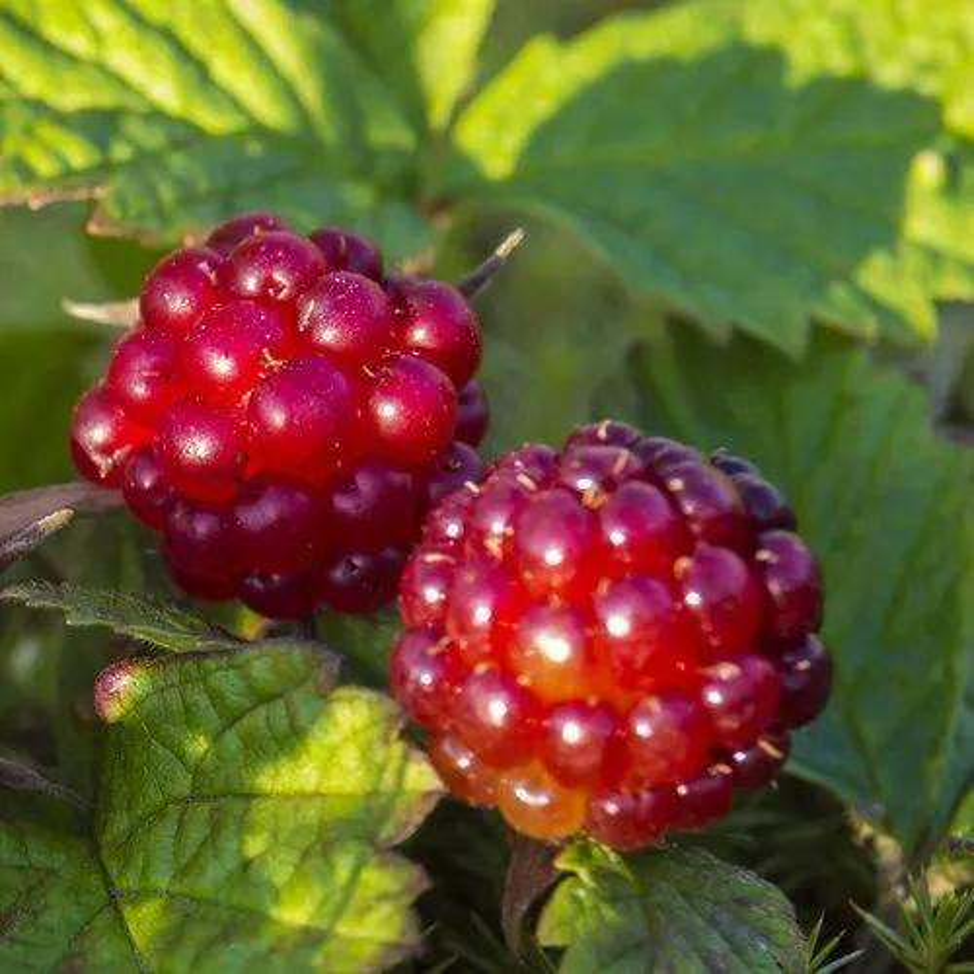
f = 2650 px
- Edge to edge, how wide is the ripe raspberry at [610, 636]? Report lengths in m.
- 0.014 m.
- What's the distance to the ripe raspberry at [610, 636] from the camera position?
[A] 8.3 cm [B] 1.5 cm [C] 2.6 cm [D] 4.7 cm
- [A] 8.3 cm
